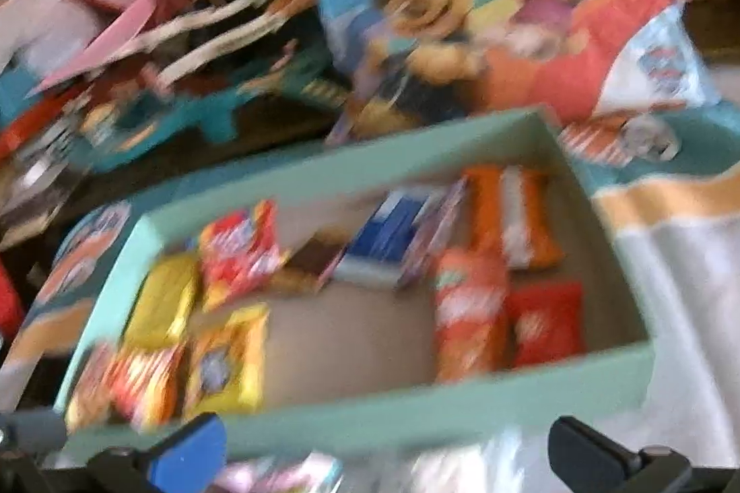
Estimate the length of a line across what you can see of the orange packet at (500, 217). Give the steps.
Physical span ≈ 5.2 cm
Edge pixels: (472, 221), (544, 212)
Apparent span = √((544 - 472)² + (221 - 212)²) = 73 px
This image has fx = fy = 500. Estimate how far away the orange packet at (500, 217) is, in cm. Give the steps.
Depth = focal length · physical span / apparent span = 500 · 5.2 / 73 = 35.6 cm
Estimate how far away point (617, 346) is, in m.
0.27
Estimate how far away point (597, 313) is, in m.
0.29
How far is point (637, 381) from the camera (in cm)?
22.4
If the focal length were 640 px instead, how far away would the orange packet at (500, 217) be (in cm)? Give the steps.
Depth = focal length · physical span / apparent span = 640 · 5.2 / 73 = 45.6 cm
